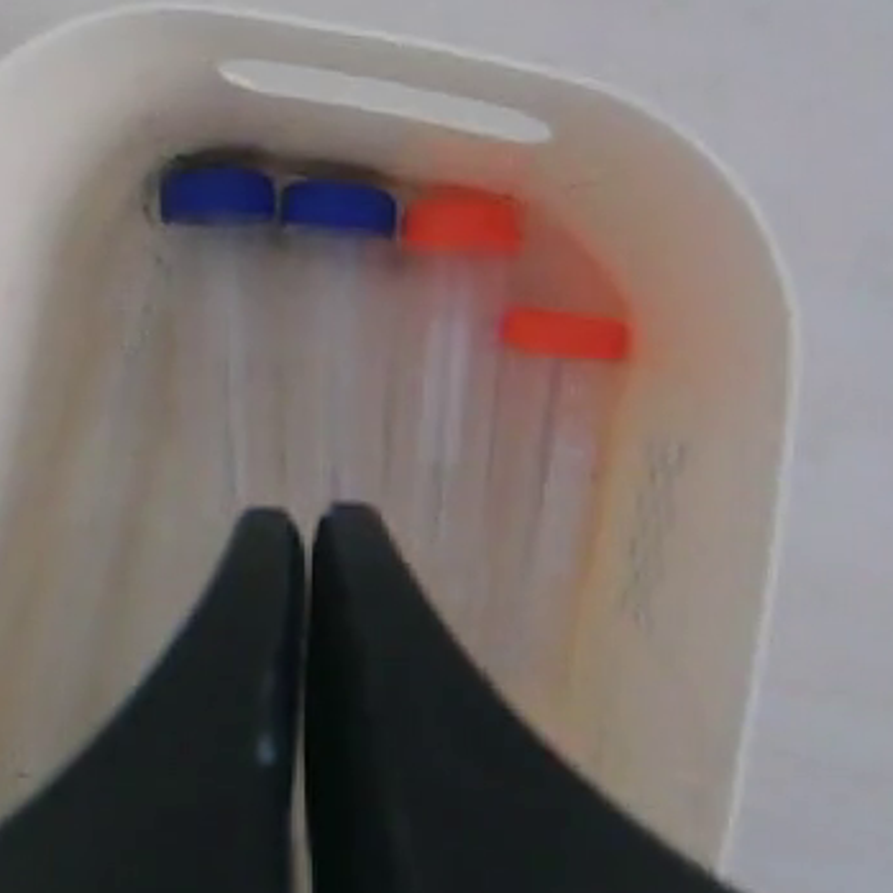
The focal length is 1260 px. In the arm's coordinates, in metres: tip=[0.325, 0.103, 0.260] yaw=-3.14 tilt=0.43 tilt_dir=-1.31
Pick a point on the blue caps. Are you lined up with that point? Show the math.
Blue caps: pixel (213, 193)
Where the gripper would land: (395, 425)
Gap right in the picture ≈ -0.054 m
Gap up in the picture ≈ 0.067 m
Picture right, in the arm's axes = (cos(yaw), sin(yaw)) = (cos(-3.14), sin(-3.14)) = (-1.000, -0.002)
Picture up, in the arm's axes = (-sin(yaw), cos(yaw)) = (0.002, -1.000)
Move = gap right · picture right + gap up · picture up = -0.054 · (-1.000, -0.002) + 0.067 · (0.002, -1.000) = (0.054, -0.067) m
Goal = tip + move = (0.325, 0.103) + (0.054, -0.067) = (0.379, 0.036) m
Distance to move = √(0.054² + (-0.067)²) = 0.086 m
Lined up (within 0.02 m)? 0.086 ≥ 0.02, so no
